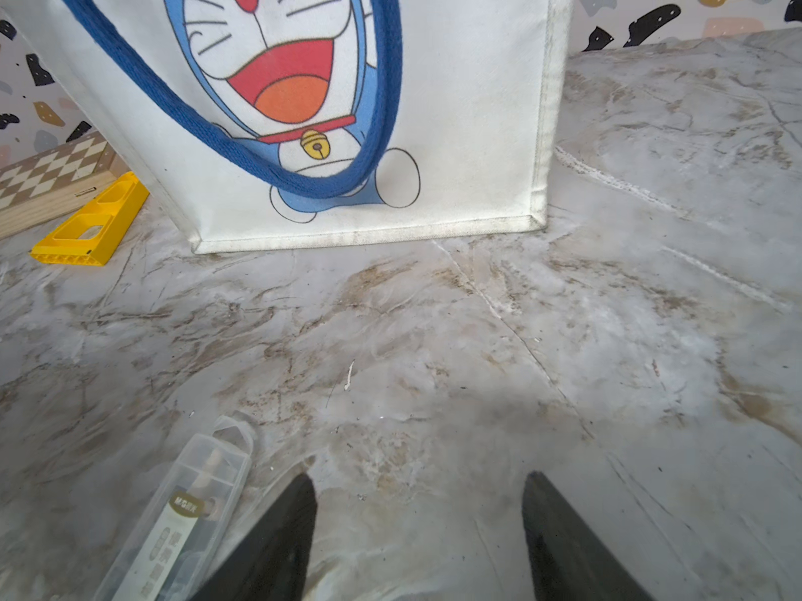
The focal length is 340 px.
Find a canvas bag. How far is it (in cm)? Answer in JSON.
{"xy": [304, 122], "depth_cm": 21.4}
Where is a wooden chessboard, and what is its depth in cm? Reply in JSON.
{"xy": [40, 189], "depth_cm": 40.1}
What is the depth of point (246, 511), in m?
0.186
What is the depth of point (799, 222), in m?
0.213
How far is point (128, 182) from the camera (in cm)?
40.3
